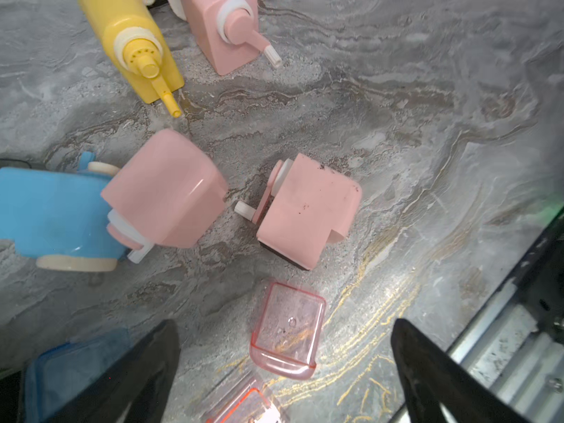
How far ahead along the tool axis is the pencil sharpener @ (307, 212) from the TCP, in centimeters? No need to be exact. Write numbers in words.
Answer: Ten centimetres
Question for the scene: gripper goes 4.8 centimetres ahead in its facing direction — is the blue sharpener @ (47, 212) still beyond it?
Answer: Yes
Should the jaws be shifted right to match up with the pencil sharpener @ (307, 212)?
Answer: Yes
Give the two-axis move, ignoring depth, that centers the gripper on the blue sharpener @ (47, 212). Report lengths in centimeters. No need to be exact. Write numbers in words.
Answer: Left: seventeen centimetres / up: one centimetre
